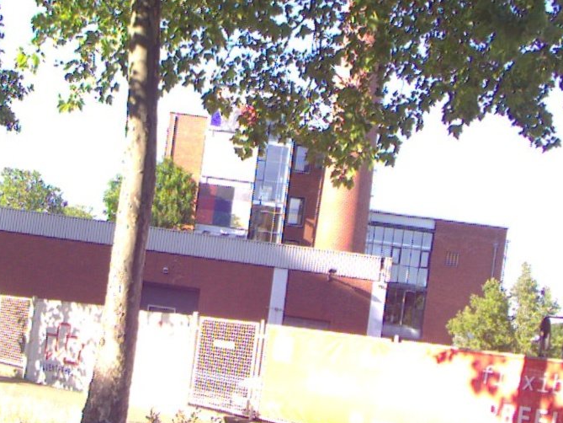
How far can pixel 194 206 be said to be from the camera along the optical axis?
54.2 metres

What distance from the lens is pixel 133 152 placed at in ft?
26.7

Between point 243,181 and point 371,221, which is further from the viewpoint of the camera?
point 371,221

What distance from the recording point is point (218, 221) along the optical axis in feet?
180

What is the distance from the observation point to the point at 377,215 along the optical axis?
213 ft

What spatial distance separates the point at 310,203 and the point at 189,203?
13.3 meters

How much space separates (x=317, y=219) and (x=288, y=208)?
7607 mm

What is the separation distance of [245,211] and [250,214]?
38cm

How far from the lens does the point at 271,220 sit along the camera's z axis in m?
60.6

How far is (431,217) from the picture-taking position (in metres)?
64.9

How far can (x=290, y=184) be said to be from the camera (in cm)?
6452

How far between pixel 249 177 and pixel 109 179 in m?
9.19

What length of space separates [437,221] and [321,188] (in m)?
11.9

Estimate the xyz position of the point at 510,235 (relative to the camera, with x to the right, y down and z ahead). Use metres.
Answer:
(17.45, 1.99, 67.55)

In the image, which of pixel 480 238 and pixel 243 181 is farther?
pixel 480 238

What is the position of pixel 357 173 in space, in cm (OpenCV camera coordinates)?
(88, -42, 1043)

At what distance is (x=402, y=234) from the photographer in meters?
68.4

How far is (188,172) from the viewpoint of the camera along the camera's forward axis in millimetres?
63852

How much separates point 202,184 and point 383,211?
16.1 metres

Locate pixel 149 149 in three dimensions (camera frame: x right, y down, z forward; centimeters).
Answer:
(-128, -57, 808)
